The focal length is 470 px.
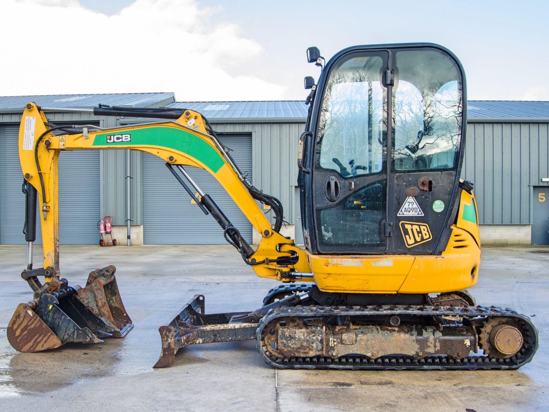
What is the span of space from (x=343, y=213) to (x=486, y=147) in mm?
16762

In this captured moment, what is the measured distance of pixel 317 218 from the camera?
4.78 metres

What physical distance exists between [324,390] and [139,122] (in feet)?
60.2

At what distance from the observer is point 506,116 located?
19814mm

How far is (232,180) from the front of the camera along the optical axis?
5.51 m

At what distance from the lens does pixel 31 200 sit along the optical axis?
5756 mm

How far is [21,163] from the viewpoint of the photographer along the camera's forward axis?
558cm

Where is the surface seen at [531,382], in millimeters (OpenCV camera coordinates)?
(2395, 1648, 4453)

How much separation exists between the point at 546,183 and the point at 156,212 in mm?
16007

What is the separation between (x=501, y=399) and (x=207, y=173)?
52.4 ft

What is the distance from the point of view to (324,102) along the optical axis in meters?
4.75

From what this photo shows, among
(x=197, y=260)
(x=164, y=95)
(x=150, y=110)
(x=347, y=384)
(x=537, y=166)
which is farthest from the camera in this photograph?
(x=164, y=95)

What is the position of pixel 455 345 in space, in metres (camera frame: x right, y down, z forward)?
(1.75, 1.34, 4.60)

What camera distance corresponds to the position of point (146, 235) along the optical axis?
772 inches

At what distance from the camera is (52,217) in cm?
568

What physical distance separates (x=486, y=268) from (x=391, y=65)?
9425 mm

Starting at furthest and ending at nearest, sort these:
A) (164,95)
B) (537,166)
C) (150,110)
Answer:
(164,95), (537,166), (150,110)

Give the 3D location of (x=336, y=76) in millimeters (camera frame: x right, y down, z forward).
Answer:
(621, -1293, 4741)

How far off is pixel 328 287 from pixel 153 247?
1476cm

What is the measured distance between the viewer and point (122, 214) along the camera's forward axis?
19268mm

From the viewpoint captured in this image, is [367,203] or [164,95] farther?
[164,95]

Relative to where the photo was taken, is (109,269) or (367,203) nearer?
(367,203)

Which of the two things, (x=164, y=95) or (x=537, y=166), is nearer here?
(x=537, y=166)
